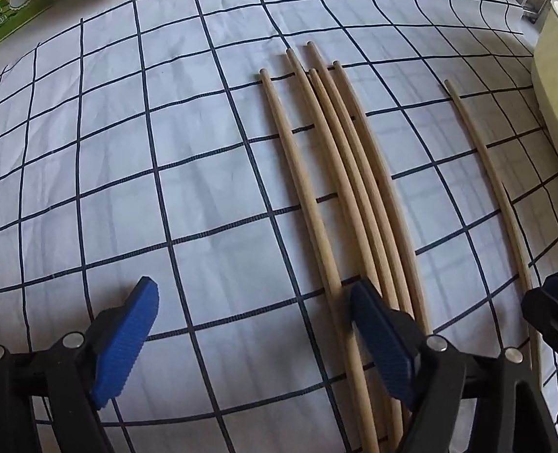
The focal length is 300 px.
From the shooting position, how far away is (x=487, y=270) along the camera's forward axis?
13.0cm

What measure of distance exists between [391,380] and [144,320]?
0.088 metres

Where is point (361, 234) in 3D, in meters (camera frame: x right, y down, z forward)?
(0.036, 0.004, 0.129)

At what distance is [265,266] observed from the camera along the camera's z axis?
0.416 feet

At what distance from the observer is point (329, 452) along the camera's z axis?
0.103m

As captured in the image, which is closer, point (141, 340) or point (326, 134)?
point (141, 340)

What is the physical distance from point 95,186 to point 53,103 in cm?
8.8

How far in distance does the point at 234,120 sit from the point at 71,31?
0.171m

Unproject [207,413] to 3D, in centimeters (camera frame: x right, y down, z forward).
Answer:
(-2.8, 8.0, 10.6)

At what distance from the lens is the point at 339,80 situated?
15.8cm

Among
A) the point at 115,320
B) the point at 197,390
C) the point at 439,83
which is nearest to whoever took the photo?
the point at 115,320

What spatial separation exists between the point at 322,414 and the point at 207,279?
78 millimetres

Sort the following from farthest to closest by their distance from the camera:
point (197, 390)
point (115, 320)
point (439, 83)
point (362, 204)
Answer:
1. point (439, 83)
2. point (362, 204)
3. point (197, 390)
4. point (115, 320)

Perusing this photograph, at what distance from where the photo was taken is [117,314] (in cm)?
8.7

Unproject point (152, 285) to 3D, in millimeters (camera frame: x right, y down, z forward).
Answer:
(-51, 25, 113)

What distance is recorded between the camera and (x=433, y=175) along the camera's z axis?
144 millimetres

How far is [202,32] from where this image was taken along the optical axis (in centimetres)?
16.7

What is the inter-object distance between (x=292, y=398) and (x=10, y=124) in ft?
0.829

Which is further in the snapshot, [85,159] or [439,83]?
[439,83]

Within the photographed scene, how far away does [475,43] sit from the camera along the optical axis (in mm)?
187

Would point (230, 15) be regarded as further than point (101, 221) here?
Yes

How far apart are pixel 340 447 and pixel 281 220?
10.9cm

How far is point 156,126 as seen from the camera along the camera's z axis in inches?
5.72
